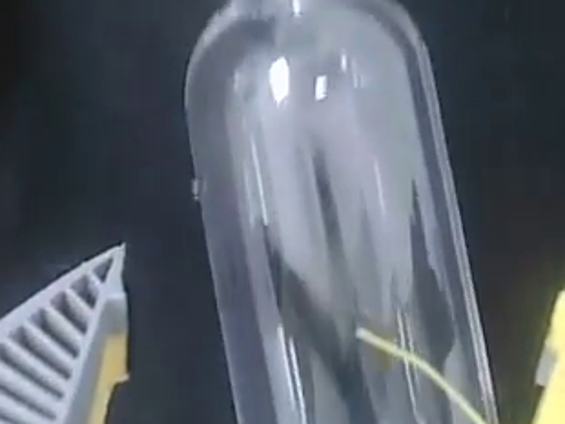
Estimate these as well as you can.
The spot at pixel 44,257 is how far from the camera (millimetres)?
175 millimeters
The spot at pixel 61,17 is how far from the camera (millimetres)?
177 millimeters
The spot at pixel 81,312 is how far from the camera (millimetres)?
112 millimeters
The spot at pixel 498,212 is how far from the camera (millimetres)?
181 millimeters
The spot at pixel 0,159 is how far from the camera (millimetres)?
176 millimeters
The spot at pixel 15,164 is how far from the camera (millimetres)?
176 millimeters
